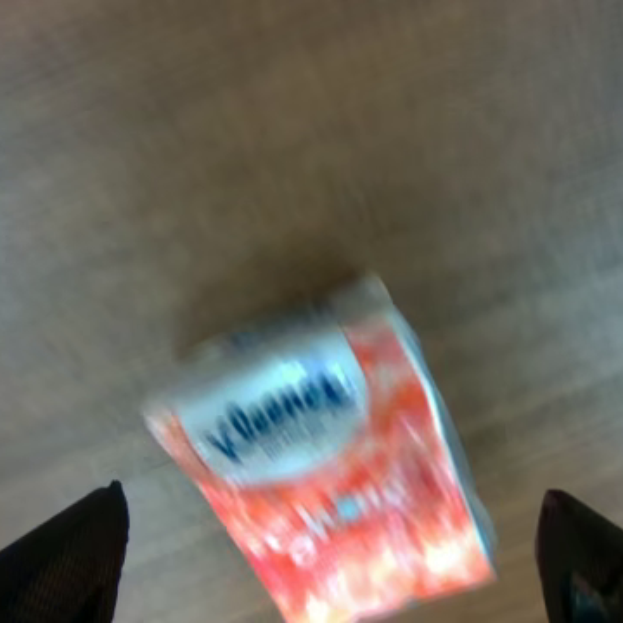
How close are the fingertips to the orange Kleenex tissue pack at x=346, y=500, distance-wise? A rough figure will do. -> 2 centimeters
